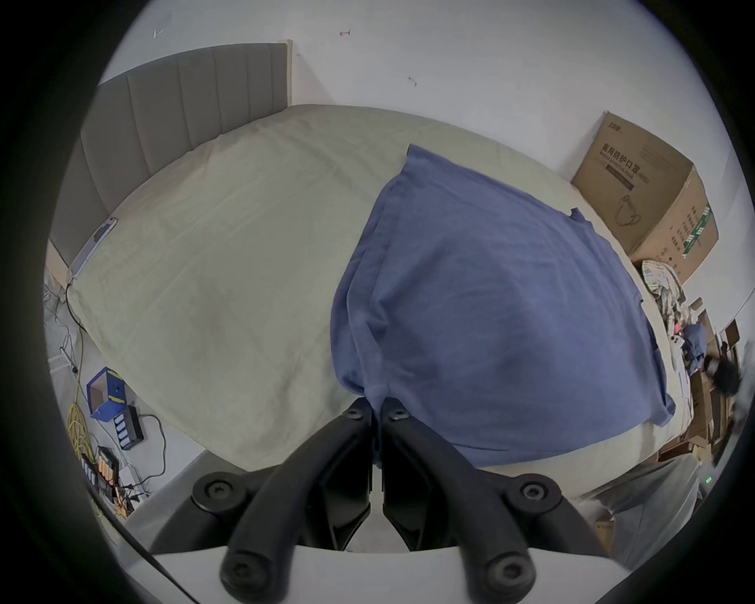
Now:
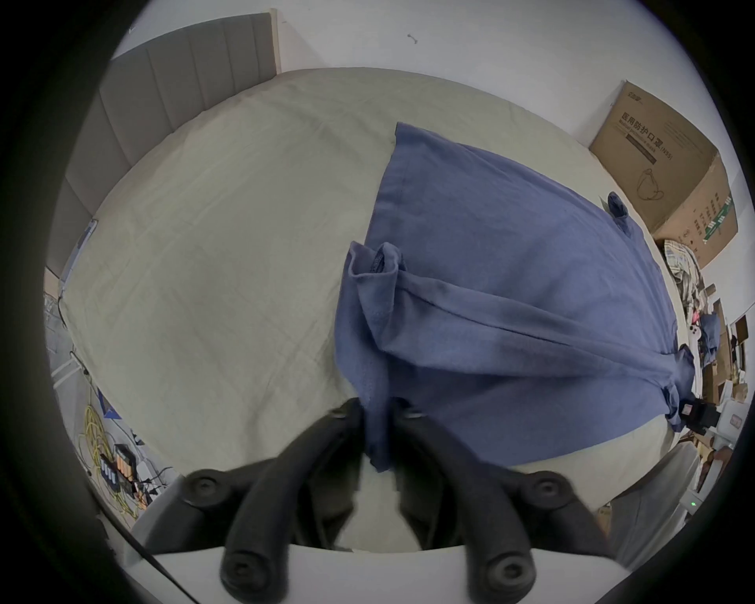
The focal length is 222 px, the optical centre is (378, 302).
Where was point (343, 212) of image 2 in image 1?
[357, 240]
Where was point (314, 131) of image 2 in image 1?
[329, 170]
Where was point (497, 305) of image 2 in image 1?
[474, 310]
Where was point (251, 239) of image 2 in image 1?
[283, 254]
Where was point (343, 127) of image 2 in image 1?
[353, 169]
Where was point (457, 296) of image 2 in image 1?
[444, 303]
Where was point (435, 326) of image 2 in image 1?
[427, 323]
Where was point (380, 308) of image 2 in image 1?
[388, 308]
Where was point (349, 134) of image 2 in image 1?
[358, 176]
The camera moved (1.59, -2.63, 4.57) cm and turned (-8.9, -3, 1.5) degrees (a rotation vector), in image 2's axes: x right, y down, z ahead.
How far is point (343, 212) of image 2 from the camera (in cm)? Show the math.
Match in image 1: (357, 240)
Lens distortion: small
Without the rotation = (357, 240) rotated by (8.9, 3, -1.5) degrees = (366, 202)
Parallax in x = 366 − 343 = 23 px
Pixels from centre = 366 − 378 = -12 px
Depth = (focal length × move right − pixels from centre × move ahead) / parallax = (222 × 1.59 − (-12) × 4.57) / 23 = (352.98 − (-54.84)) / 23 = 407.82 / 23 = 17.7 cm
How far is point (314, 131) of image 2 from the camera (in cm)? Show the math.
Match in image 1: (329, 170)
Lens distortion: too large to triangulate
Depth ≈ 23.1 cm
